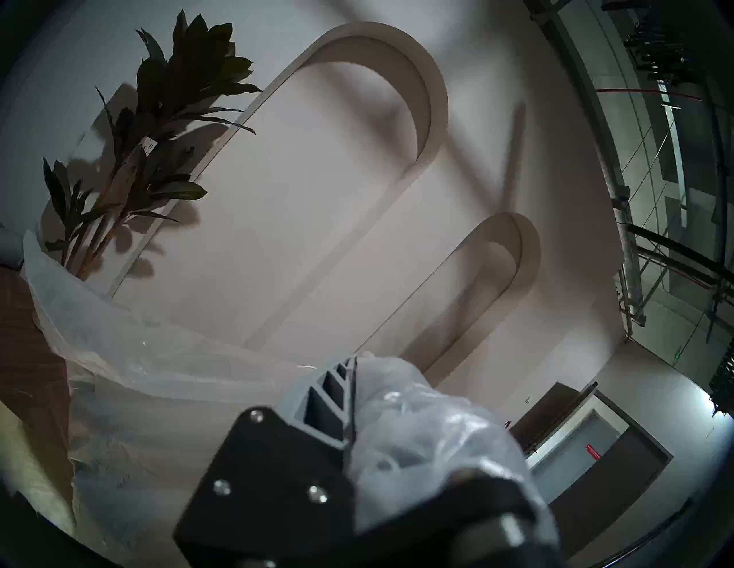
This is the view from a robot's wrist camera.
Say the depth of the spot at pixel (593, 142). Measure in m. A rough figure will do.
1.7

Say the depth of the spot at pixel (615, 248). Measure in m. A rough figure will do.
2.2

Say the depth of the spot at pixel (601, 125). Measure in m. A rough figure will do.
1.7

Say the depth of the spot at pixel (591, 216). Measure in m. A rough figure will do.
1.9

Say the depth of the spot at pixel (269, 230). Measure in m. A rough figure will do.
1.5

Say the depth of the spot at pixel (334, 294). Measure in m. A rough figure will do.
1.6

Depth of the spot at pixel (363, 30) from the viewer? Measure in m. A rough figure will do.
1.2

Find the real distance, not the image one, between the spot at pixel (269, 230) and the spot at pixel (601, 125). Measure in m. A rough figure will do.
2.4

